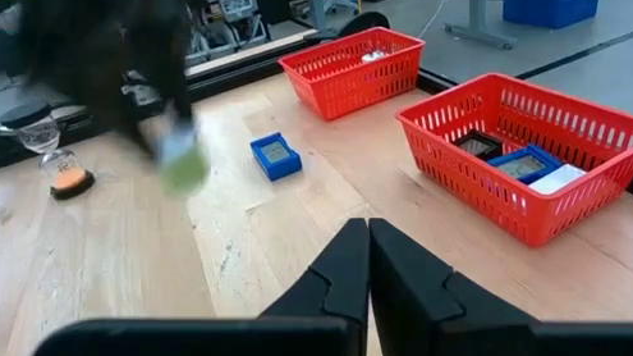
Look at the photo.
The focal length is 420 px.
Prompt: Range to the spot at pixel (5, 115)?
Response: 0.423 metres.

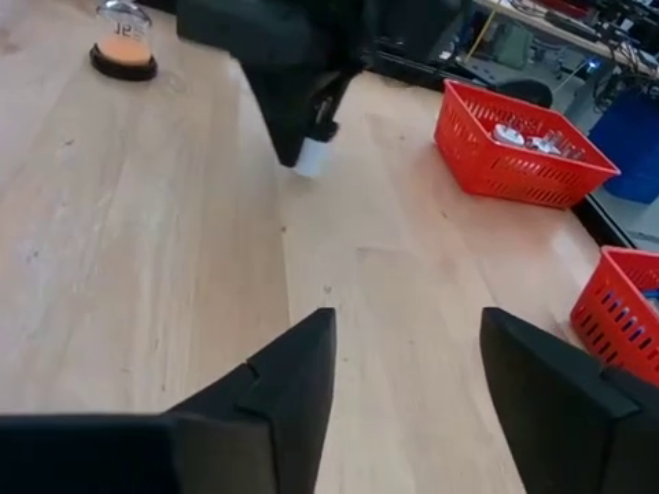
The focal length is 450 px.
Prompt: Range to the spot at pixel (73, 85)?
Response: 0.320 metres.

